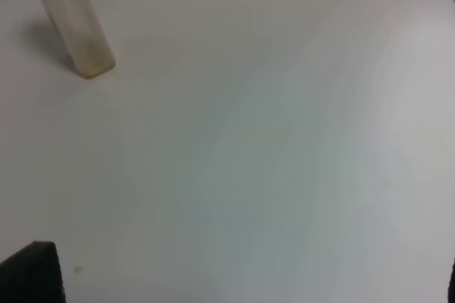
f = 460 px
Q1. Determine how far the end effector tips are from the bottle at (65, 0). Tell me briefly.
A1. About 16.1 inches.

